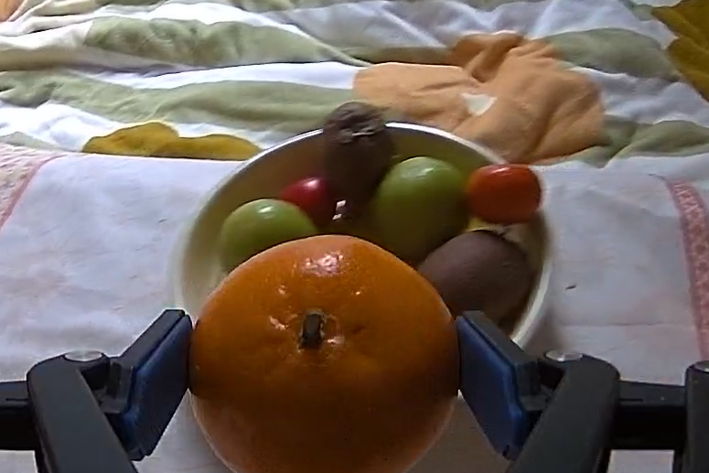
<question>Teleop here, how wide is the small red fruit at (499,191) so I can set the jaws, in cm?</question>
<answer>around 3.8 cm</answer>
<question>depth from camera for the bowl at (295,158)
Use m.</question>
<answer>around 0.412 m</answer>
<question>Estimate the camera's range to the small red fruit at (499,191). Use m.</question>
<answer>around 0.331 m</answer>
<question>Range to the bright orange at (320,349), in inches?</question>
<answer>around 4.6 in</answer>
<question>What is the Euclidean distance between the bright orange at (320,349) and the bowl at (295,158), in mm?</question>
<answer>around 298 mm</answer>
